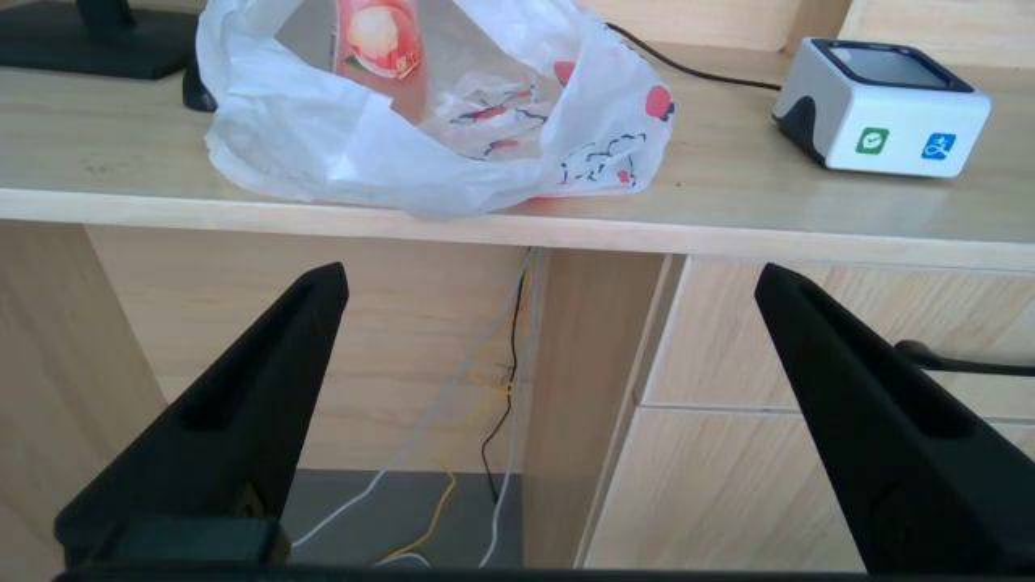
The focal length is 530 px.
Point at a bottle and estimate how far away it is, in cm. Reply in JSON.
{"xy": [379, 46], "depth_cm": 34.5}
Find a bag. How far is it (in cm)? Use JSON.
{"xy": [469, 162], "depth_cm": 21.3}
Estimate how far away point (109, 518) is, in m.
0.063
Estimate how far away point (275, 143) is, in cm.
20.7
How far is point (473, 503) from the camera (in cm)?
112.4
